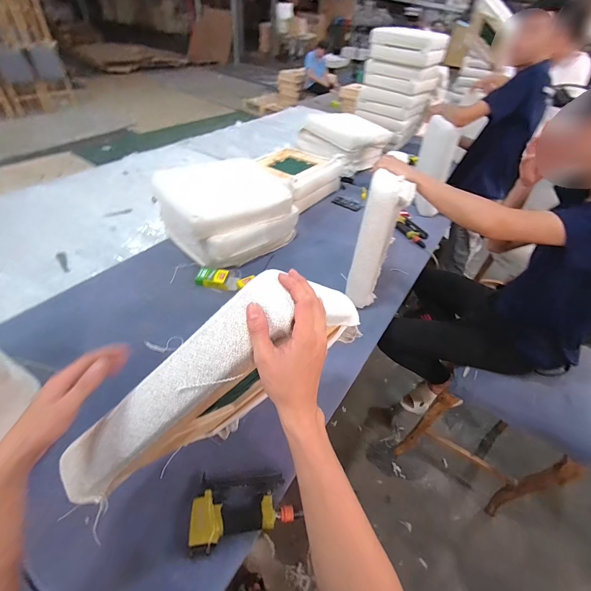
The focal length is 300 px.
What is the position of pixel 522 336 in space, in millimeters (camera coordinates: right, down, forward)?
(724, 130, 955)

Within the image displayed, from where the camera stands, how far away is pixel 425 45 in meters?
1.88

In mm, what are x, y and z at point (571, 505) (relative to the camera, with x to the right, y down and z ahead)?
(1139, 867, 1236)

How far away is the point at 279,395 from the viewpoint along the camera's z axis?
31.9 cm

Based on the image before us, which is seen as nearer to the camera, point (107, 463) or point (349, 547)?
point (349, 547)

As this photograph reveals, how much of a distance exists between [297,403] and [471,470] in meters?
1.55

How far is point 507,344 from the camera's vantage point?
100.0cm

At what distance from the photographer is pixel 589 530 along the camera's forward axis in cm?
120.2

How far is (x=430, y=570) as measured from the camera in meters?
1.19

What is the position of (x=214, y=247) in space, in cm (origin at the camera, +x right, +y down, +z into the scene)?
(-29.8, -17.8, 110.5)

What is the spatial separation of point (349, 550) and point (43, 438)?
13.94 inches

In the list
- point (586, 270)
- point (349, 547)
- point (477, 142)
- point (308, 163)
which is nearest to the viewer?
point (349, 547)

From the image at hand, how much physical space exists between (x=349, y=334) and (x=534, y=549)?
1.43 m

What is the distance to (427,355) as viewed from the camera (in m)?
1.27

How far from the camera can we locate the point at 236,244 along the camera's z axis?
1.13 meters

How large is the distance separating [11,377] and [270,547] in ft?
3.60

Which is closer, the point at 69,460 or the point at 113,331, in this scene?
the point at 69,460

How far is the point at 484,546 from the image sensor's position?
4.267 feet

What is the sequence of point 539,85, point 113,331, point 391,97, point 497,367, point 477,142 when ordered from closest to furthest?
point 113,331 < point 497,367 < point 539,85 < point 477,142 < point 391,97

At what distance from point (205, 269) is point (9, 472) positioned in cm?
87.5

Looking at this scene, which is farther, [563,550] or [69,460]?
[563,550]

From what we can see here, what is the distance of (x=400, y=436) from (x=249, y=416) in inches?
40.53

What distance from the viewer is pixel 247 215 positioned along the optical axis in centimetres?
110.8
